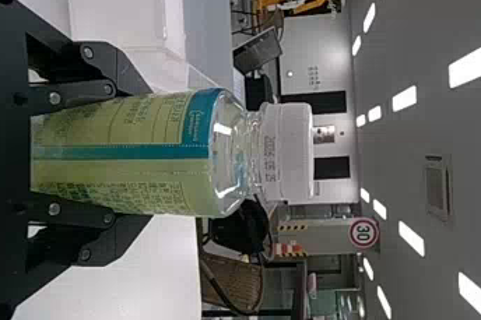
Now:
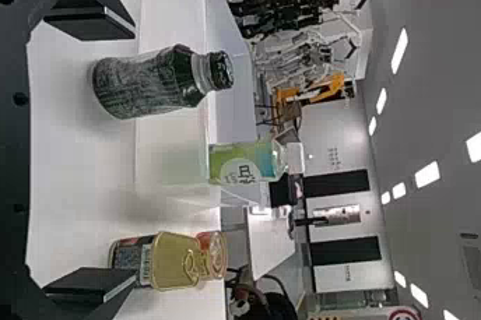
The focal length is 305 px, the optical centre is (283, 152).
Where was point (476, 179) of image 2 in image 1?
[451, 106]
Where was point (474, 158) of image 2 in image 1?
[453, 84]
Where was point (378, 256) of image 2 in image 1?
[347, 174]
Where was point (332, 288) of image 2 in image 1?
[301, 201]
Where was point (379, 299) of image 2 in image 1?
[344, 212]
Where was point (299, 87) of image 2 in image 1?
out of view
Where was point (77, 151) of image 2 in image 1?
out of view
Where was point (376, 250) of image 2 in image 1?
[346, 169]
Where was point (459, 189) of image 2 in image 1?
[433, 114]
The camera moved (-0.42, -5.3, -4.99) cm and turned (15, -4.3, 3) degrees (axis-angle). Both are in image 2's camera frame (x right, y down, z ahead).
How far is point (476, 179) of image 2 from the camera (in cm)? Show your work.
In image 1: (451, 106)
Lens distortion: small
Without the rotation = (451, 106) rotated by (-15, 4.3, -3) degrees = (480, 176)
Disparity in x = 480 − 476 = 4 px, too small to triangulate
Estimated depth ≈ 324.6 cm
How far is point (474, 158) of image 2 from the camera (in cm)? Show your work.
In image 1: (453, 84)
Lens distortion: small
Without the rotation = (453, 84) rotated by (-15, 4.3, -3) degrees = (477, 154)
Disparity in y = 154 − 158 = -4 px, too small to triangulate
Estimated depth ≈ 321.7 cm
